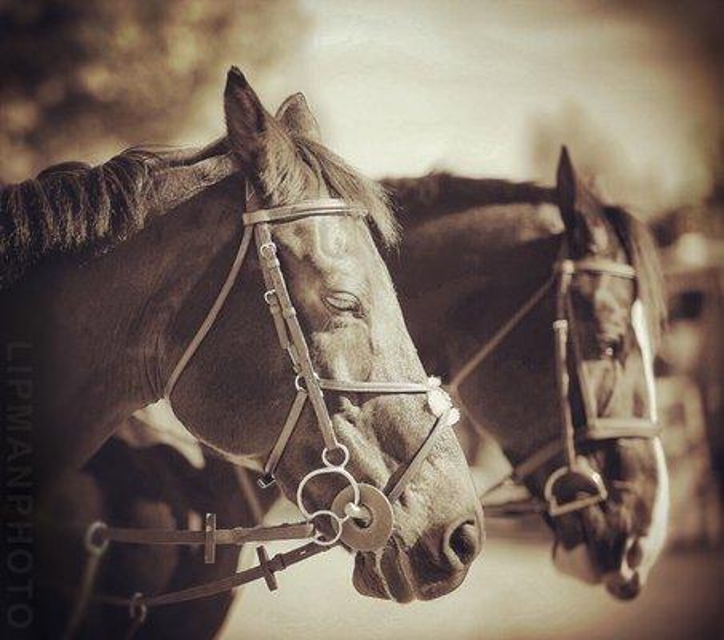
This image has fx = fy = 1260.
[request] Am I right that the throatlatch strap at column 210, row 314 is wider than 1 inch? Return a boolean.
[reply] false
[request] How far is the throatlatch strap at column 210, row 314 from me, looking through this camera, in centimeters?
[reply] about 168 centimeters
